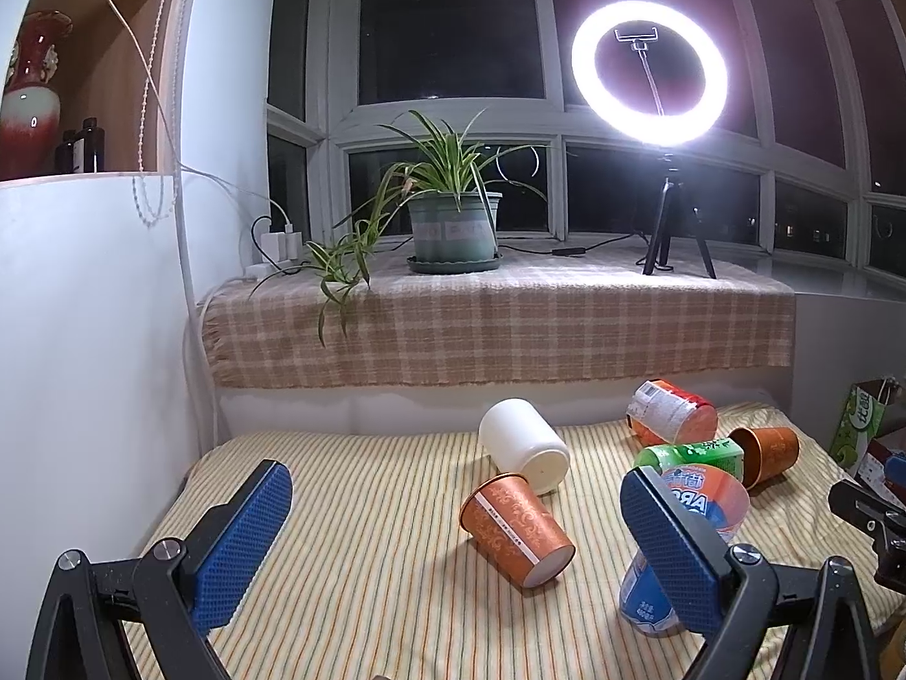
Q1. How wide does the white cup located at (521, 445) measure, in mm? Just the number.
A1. 69

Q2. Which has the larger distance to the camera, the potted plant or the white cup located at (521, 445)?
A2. potted plant

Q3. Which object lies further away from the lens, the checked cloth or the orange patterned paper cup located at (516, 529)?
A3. checked cloth

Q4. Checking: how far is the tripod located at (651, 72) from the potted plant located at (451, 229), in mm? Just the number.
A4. 424

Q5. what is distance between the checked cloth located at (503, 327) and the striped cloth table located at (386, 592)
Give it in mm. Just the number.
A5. 335

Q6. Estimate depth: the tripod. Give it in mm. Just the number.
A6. 452

